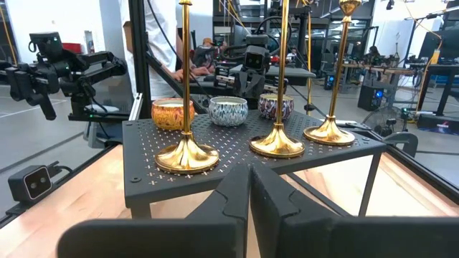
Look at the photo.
my fingertips and the brass holder at <187, 158>: how far apart?
A) 12.8 cm
B) 7.2 cm
-> A)
